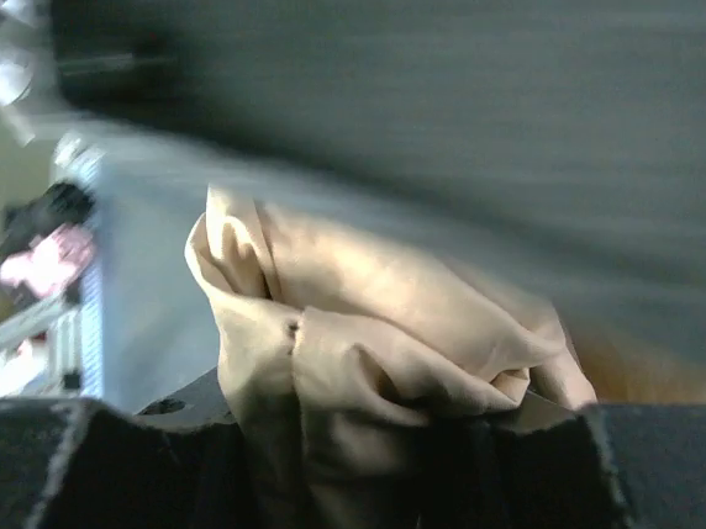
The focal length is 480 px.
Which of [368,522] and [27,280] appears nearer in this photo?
[368,522]

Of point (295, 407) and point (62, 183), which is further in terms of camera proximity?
point (62, 183)

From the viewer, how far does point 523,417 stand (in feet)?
0.218

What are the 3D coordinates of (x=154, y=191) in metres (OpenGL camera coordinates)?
(-0.289, 0.107, -0.694)

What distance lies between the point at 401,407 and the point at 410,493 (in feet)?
0.049

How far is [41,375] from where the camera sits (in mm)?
726

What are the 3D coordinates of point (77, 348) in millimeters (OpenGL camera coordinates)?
(-402, -122, -694)

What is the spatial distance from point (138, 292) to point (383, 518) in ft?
2.133

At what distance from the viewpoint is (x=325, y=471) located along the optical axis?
7.6 cm

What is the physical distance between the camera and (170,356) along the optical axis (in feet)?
1.930

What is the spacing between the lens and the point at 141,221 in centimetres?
69.5

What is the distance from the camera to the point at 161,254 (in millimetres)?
652

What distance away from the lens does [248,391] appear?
76 mm

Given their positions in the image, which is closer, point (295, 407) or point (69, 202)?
point (295, 407)

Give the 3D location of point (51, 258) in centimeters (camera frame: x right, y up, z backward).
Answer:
(-44.0, 0.9, -69.3)

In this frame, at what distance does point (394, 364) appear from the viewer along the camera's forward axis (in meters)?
0.074

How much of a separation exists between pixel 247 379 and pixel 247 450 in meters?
0.011

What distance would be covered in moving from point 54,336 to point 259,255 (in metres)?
0.796

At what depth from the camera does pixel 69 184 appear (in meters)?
0.737
